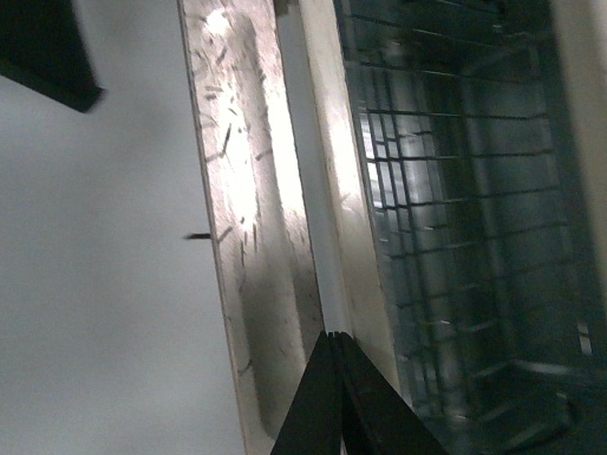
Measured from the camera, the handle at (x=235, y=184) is 111 mm away.
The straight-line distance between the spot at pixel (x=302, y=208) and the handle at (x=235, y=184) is 17 mm.
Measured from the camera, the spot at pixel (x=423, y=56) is 286 mm away.
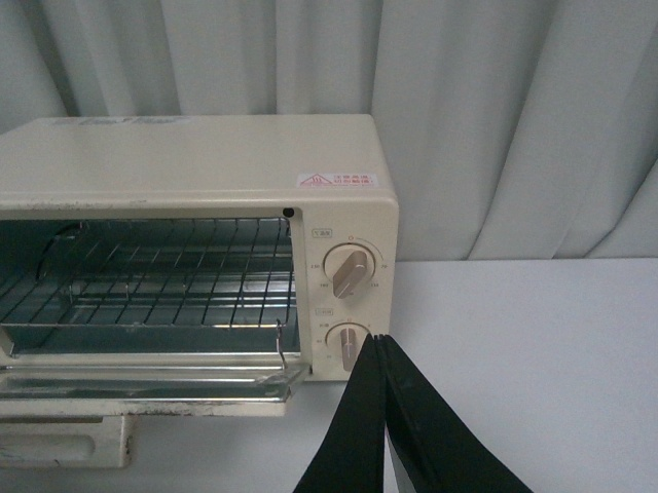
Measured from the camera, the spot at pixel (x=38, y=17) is 390 mm away.
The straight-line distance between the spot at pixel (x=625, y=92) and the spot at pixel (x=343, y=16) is 283 mm.
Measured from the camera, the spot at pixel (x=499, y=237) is 519 mm away.
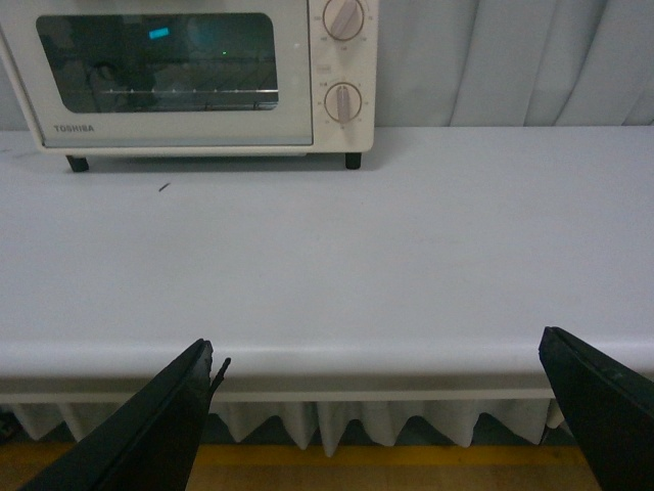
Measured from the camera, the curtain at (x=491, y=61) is 570 mm away.
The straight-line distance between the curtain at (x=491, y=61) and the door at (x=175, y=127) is 437 mm.
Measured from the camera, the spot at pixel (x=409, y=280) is 324 mm away.
